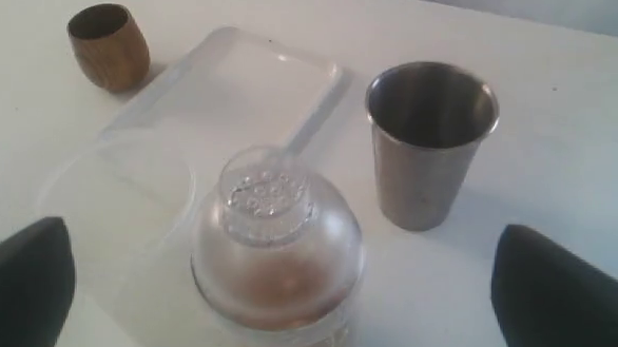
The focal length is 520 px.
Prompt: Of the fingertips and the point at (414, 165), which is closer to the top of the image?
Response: The point at (414, 165)

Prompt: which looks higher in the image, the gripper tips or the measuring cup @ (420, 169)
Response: The measuring cup @ (420, 169)

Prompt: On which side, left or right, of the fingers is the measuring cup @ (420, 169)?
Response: Right

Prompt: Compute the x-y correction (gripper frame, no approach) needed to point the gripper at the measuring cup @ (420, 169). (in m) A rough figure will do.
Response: Right 0.10 m / down 0.07 m

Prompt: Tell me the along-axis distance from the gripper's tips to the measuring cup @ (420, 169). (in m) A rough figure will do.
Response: 0.22 m

